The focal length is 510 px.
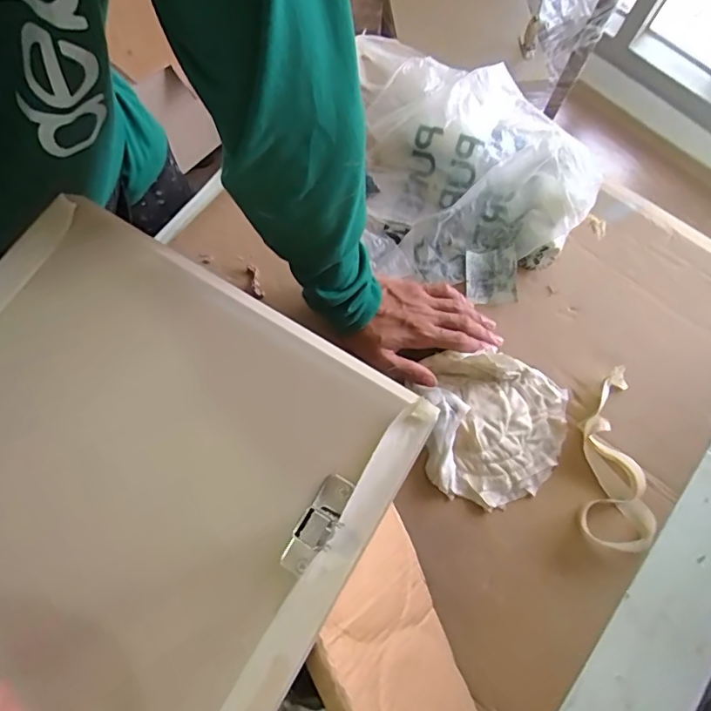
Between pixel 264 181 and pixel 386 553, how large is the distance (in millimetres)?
303

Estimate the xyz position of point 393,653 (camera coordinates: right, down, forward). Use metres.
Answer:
(0.028, 0.217, 0.371)

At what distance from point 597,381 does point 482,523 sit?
205 millimetres

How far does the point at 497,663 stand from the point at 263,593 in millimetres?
310

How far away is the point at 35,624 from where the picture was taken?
287 mm

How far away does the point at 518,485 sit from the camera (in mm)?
532

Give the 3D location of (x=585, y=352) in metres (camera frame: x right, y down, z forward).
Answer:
(0.255, -0.003, 0.569)

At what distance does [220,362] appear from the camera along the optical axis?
0.331 meters

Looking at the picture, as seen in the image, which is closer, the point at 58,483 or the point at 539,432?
the point at 58,483

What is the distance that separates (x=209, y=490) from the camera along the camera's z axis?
0.317m

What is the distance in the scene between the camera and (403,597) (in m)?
0.414

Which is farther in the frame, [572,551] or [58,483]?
[572,551]

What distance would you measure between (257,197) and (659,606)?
548 mm

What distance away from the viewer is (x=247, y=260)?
0.597 meters

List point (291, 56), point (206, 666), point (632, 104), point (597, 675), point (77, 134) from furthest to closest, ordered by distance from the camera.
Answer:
point (632, 104) > point (597, 675) > point (77, 134) > point (206, 666) > point (291, 56)

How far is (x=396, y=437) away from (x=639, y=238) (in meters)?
0.469

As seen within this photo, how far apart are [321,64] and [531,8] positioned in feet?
3.485

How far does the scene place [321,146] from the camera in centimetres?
31.5

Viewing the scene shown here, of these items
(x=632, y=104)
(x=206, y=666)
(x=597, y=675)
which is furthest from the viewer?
(x=632, y=104)

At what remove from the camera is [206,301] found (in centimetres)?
34.1

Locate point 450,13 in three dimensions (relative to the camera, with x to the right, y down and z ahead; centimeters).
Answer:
(24.5, -87.7, 131.1)

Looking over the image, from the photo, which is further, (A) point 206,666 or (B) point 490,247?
(B) point 490,247

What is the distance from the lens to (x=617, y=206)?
2.055 feet
